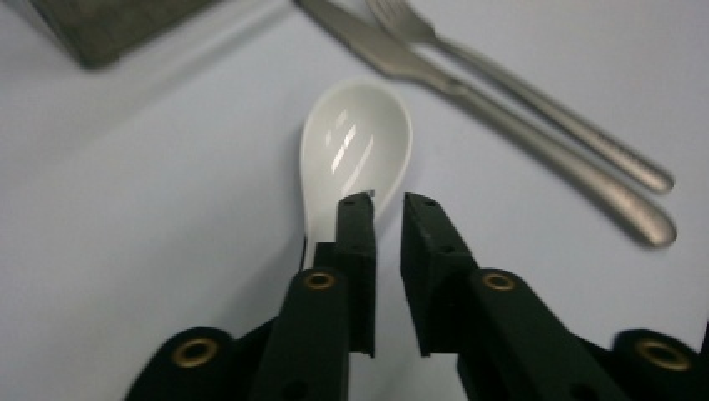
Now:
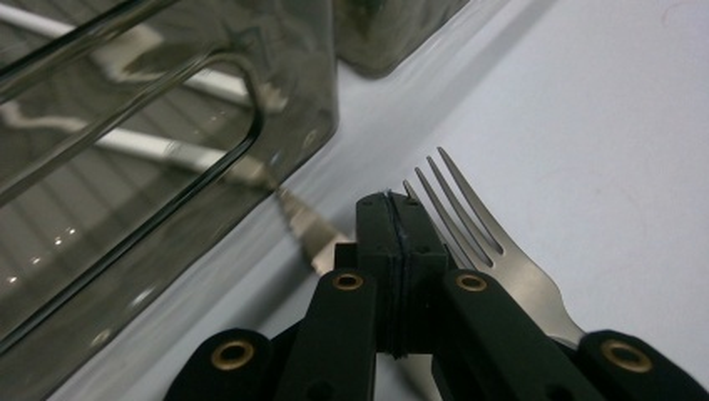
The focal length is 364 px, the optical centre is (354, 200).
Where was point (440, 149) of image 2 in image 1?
out of view
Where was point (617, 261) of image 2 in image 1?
[473, 18]
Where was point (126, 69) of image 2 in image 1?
out of view
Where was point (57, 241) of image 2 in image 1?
out of view
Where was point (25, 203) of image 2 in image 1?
out of view
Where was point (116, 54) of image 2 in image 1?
out of view
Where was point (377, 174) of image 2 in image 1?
out of view
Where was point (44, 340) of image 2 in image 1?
out of view
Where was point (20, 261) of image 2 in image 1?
out of view
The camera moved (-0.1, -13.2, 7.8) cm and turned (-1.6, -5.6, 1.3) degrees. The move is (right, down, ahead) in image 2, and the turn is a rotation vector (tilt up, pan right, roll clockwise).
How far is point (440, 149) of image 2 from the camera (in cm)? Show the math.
Match in image 1: out of view, so can't triangulate
Estimated depth ~ 13.6 cm
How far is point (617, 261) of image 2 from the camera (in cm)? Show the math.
Match in image 1: (473, 18)
Lens distortion: small
Without the rotation = (473, 18) rotated by (1.6, 5.6, -1.3) degrees = (511, -5)
Parallax in y = -5 - 261 = -266 px
Pixels from centre = -5 - 200 = -205 px
Depth = (focal length * move down - pixels from centre * move ahead) / parallax = (364 * (-13.2) - (-205) * 7.8) / (-266) = (-4804.8 - (-1599)) / (-266) = -3205.8 / (-266) = 12.1 cm
